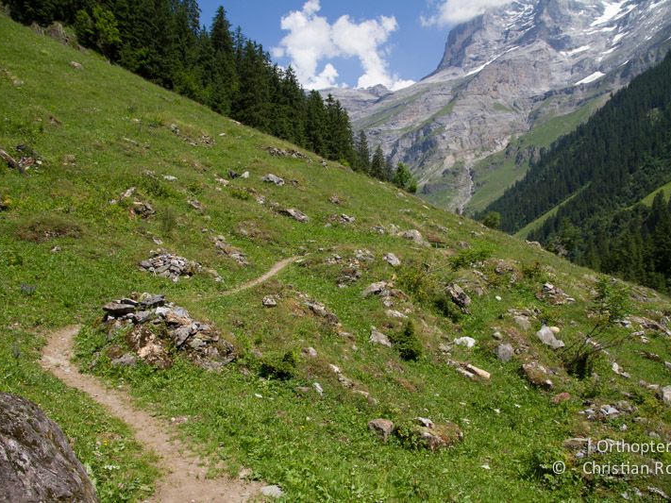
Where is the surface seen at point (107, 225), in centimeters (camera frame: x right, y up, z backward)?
(-1395, 161, -2367)

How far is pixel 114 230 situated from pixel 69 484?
20.0 meters

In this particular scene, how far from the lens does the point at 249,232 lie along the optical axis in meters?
30.5

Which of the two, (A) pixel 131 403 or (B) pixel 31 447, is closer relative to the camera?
(B) pixel 31 447

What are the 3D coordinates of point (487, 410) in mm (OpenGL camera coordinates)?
(6758, -7092, -17096)

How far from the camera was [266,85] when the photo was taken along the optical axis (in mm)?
72217

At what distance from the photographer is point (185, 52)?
236 ft

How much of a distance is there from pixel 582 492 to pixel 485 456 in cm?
296

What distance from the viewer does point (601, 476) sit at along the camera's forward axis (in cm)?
1212

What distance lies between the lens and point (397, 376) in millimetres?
17715

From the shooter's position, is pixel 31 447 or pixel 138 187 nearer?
pixel 31 447

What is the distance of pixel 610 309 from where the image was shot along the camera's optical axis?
23.3 m

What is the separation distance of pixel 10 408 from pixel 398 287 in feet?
69.8

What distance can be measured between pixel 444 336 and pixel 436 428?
352 inches

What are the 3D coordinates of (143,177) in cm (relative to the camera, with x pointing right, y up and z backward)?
(-1481, 569, -2994)

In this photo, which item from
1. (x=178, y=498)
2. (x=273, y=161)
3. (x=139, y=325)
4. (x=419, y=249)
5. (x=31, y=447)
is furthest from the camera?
(x=273, y=161)

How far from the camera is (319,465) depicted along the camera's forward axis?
10.4 meters

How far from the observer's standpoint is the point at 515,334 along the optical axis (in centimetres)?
2313

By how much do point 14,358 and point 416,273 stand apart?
2148cm

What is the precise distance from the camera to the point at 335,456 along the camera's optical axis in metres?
11.3

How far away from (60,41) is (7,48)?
15.7m

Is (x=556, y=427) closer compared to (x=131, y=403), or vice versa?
(x=131, y=403)

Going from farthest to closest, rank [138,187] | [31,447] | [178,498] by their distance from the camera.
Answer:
[138,187]
[178,498]
[31,447]
